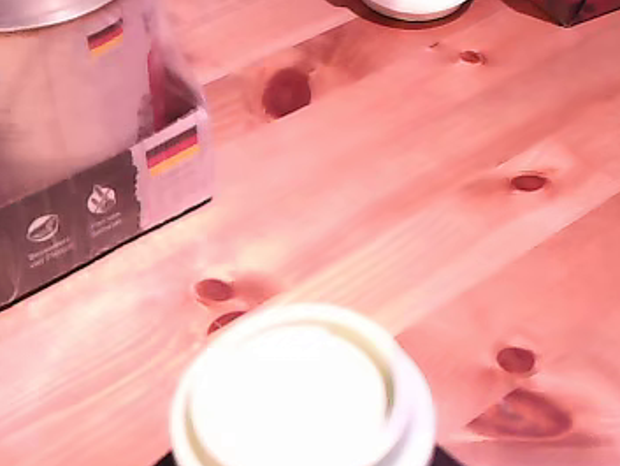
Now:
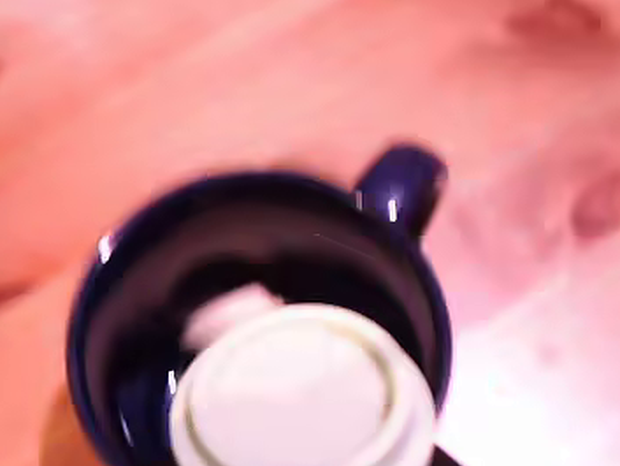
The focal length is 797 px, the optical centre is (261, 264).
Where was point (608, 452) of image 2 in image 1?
out of view
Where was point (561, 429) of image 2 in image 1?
out of view
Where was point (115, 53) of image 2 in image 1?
out of view
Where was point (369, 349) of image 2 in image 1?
moved
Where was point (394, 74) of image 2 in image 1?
out of view
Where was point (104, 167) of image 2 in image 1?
out of view
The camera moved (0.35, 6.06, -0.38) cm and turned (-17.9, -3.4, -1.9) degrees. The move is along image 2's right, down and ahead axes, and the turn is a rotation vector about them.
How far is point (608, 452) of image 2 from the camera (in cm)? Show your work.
Same point in image 1: out of view, so can't triangulate
Depth by eye ≈ 24.6 cm
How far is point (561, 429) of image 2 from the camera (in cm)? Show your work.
Same point in image 1: out of view, so can't triangulate
Depth by eye ≈ 24.9 cm
